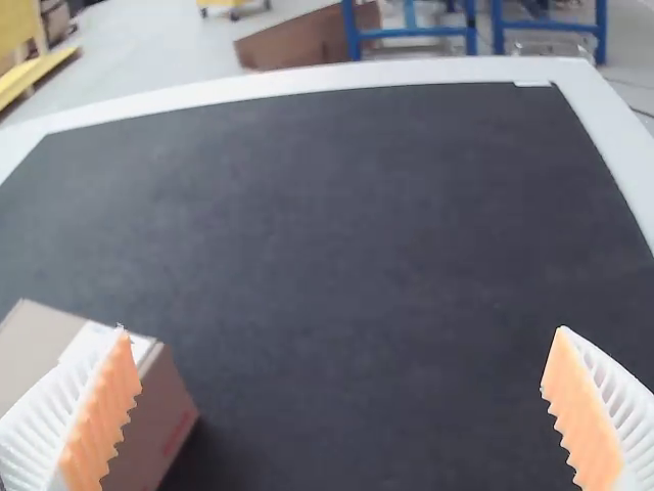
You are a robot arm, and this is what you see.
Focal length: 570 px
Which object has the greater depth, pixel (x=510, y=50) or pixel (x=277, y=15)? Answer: Pixel (x=277, y=15).
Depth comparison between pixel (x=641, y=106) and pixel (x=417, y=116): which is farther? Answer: Pixel (x=641, y=106).
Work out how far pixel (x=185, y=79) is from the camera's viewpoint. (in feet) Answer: 10.3ft.
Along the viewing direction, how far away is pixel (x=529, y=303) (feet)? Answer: 1.6ft.
